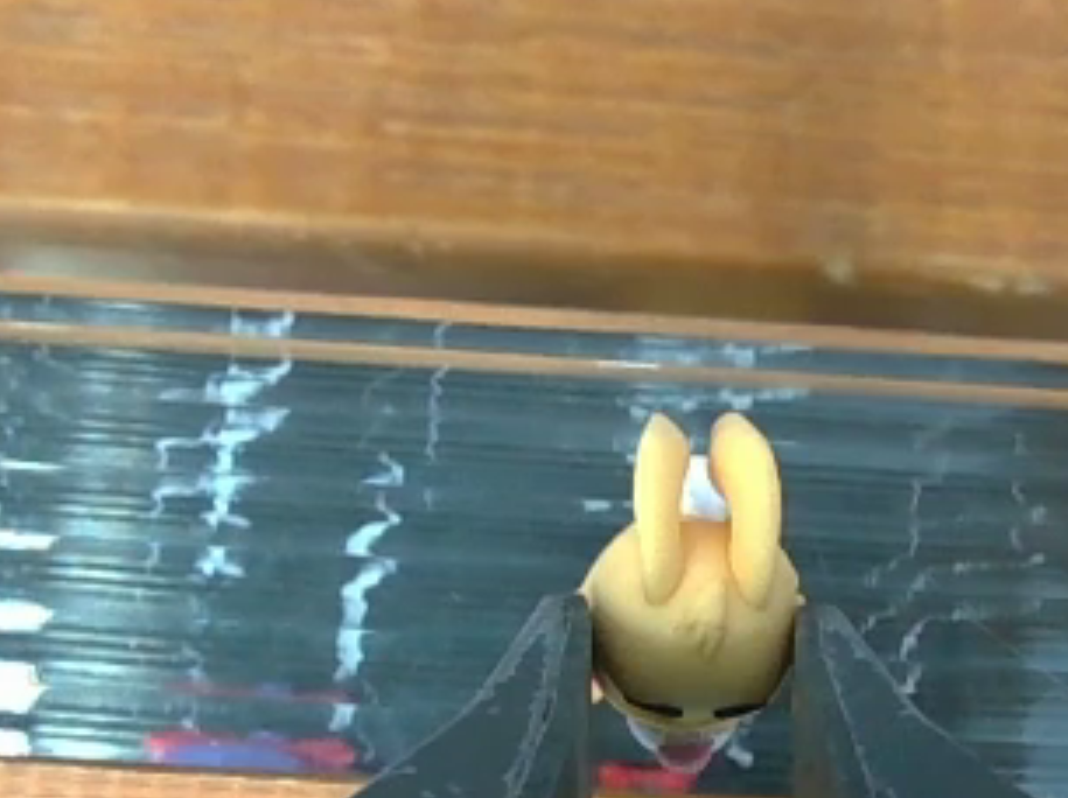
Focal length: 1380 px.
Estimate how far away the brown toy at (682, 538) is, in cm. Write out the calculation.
Physical size ≈ 3.5 cm
Opposite edges: (665, 419), (713, 745)
Size in pixels = sqrt((713 - 665)^2 + (745 - 419)^2) = 330 px
Depth = focal length * physical size / size in pixels = 1380 * 3.5 / 330 = 14.6 cm
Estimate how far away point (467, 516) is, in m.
0.340
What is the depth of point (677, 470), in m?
0.139
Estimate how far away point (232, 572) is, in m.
0.334
